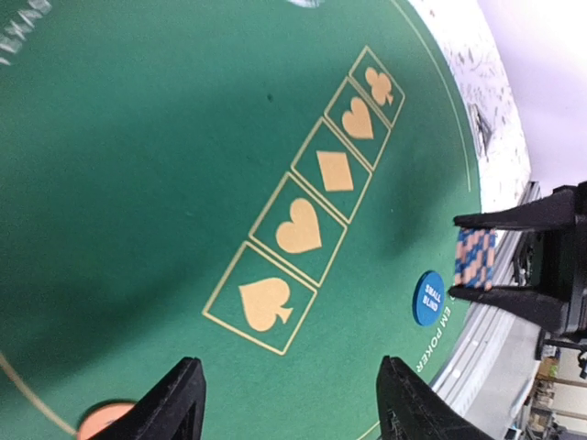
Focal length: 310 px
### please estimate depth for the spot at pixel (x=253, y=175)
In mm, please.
Estimated at 160 mm.

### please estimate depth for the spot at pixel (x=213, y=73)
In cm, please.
14.8 cm from the camera.

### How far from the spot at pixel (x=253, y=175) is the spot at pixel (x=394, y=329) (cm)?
Roughly 16.1 cm.

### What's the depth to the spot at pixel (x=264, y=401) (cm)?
Depth: 15.7 cm.

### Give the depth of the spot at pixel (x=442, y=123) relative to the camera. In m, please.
I'd estimate 0.281 m.

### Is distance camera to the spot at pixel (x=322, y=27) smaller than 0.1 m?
No

